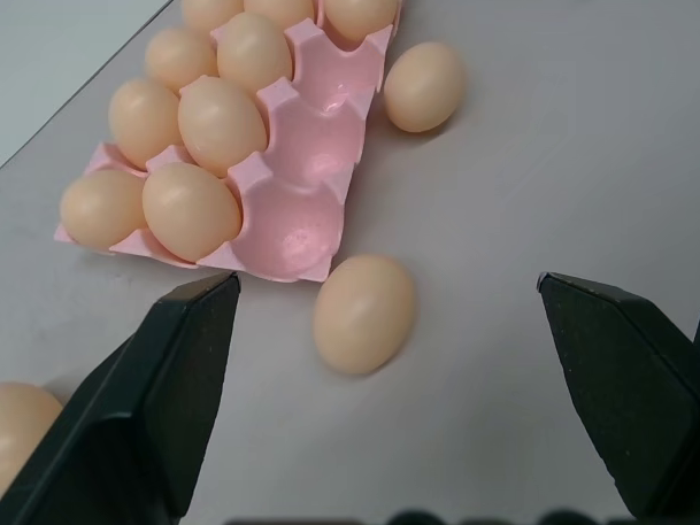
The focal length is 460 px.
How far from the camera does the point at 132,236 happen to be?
192mm

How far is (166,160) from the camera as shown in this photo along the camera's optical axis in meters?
0.206

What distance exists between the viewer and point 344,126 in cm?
21.2

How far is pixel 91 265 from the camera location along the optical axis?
0.227 metres

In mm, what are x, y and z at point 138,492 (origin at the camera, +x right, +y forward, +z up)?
(-30, 62, -32)

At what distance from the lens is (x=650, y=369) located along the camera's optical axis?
0.067m

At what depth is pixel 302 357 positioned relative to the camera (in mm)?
184

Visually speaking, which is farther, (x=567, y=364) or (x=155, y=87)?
(x=155, y=87)

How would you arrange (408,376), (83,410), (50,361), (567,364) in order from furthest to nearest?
(50,361)
(408,376)
(567,364)
(83,410)

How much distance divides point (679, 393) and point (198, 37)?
251 mm

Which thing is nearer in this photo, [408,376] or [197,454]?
[197,454]

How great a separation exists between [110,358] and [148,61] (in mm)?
209

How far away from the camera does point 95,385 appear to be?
0.201 ft

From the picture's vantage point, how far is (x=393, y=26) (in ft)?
0.769

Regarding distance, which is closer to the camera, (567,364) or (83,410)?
(83,410)

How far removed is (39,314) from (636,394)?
245mm

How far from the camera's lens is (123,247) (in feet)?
0.632

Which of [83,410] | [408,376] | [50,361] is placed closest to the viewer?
[83,410]

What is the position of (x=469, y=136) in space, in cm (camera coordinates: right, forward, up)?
(5.9, 22.5, 6.3)

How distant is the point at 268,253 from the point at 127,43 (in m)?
0.229

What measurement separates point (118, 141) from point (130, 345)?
183 millimetres

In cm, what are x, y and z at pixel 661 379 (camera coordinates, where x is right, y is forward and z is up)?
(4.5, 6.5, -1.7)

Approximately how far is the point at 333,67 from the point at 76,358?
7.47 inches
